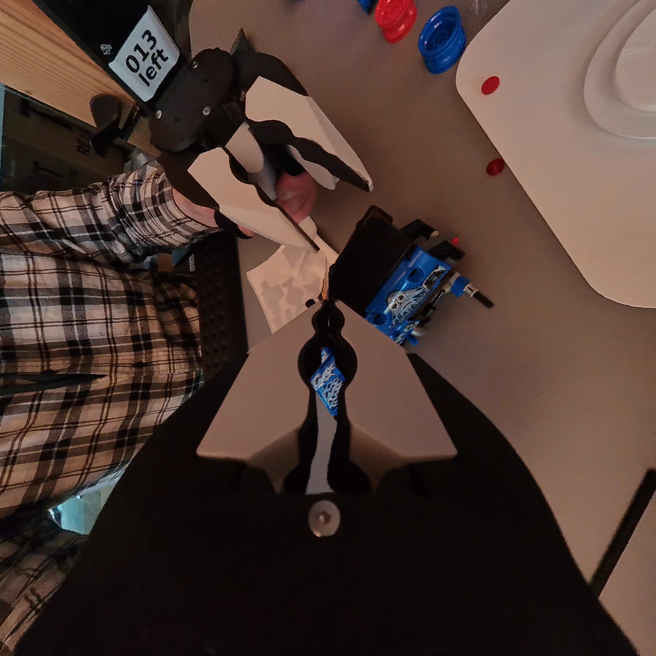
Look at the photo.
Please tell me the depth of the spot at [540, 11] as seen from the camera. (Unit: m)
Along the camera's viewing axis, the spot at [540, 11] is 0.179 m out.
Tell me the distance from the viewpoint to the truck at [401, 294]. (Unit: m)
The estimated depth of the truck at [401, 294] from the camera is 0.156 m.
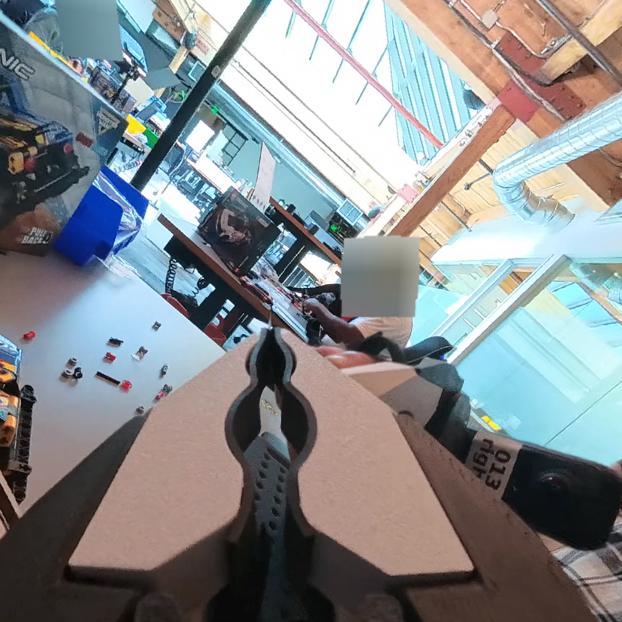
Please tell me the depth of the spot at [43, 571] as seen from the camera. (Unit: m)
Along the camera's viewing axis, the spot at [43, 571] is 0.055 m out.
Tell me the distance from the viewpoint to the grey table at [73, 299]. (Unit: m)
The estimated depth of the grey table at [73, 299] from the camera is 0.474 m.
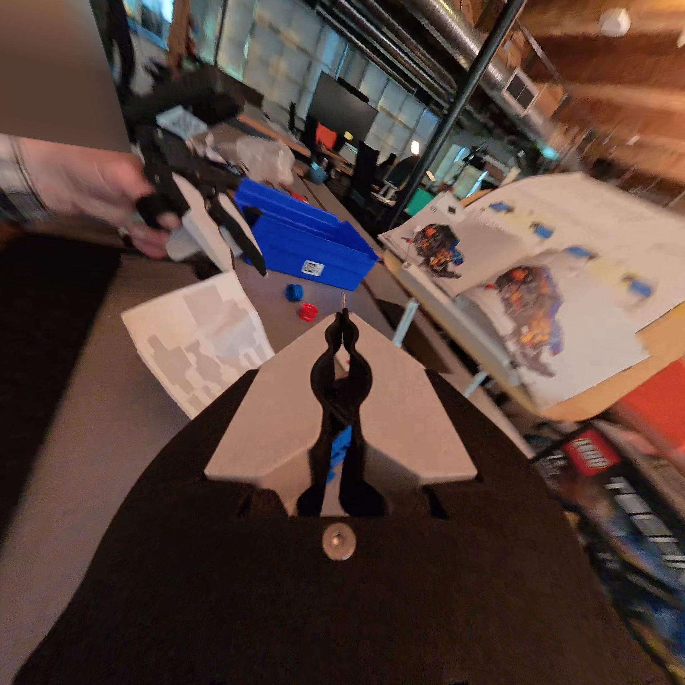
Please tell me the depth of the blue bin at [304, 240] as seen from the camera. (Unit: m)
Along the camera's viewing axis, the blue bin at [304, 240] is 0.558 m out.
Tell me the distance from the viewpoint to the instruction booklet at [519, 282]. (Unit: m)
The estimated depth of the instruction booklet at [519, 282] from the camera is 0.319 m.
